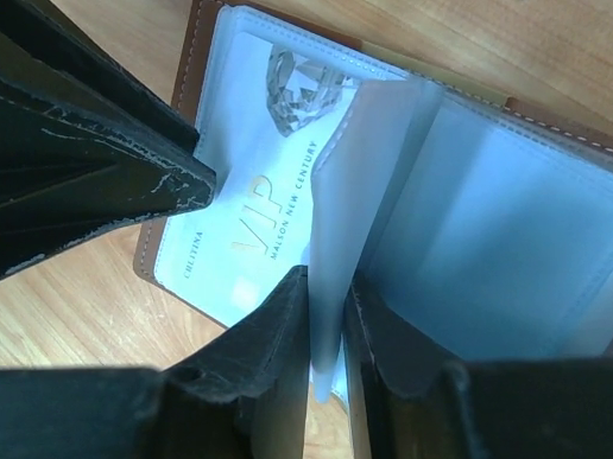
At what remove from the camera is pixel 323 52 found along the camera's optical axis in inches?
5.24

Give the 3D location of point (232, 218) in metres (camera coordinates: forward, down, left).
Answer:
(0.157, -0.003, 0.022)

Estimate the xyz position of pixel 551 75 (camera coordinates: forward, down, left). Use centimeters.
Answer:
(11.9, -3.7, -5.9)

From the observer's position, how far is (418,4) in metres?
0.131

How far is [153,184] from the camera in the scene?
137 mm

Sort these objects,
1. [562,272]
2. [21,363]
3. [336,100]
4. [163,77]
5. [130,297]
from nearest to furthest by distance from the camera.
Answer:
[562,272], [336,100], [163,77], [130,297], [21,363]

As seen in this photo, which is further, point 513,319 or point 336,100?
point 336,100

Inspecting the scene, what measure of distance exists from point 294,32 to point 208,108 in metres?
0.035

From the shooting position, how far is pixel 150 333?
20.1 centimetres

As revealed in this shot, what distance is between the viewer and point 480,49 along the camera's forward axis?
0.412 ft

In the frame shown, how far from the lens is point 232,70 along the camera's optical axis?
0.482 feet

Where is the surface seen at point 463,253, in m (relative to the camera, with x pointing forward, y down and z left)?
(0.118, 0.006, -0.037)

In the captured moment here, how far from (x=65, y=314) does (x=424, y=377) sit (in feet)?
0.632

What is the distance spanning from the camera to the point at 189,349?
0.631ft

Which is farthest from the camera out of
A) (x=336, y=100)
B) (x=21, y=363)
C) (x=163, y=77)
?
(x=21, y=363)

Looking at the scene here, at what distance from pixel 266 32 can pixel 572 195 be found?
3.52 inches

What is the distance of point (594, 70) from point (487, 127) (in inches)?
1.19

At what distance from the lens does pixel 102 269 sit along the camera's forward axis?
207mm

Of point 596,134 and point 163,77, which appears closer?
point 596,134

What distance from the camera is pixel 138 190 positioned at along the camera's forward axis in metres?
0.136

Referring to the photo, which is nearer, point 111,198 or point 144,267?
point 111,198

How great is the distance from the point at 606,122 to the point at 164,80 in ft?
0.444

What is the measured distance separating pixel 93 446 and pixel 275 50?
0.124 m
